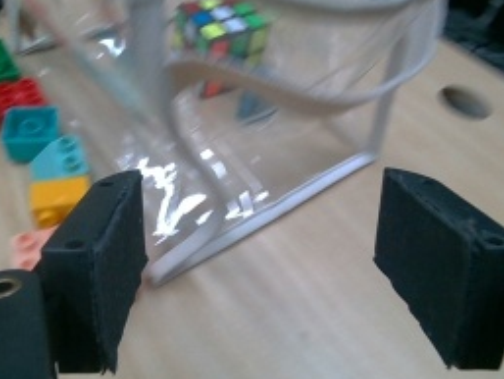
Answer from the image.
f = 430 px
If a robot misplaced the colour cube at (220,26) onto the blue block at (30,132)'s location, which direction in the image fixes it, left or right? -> right
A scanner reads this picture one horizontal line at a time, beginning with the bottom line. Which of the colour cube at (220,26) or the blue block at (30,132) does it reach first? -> the blue block
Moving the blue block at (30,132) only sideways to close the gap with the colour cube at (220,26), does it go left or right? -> right
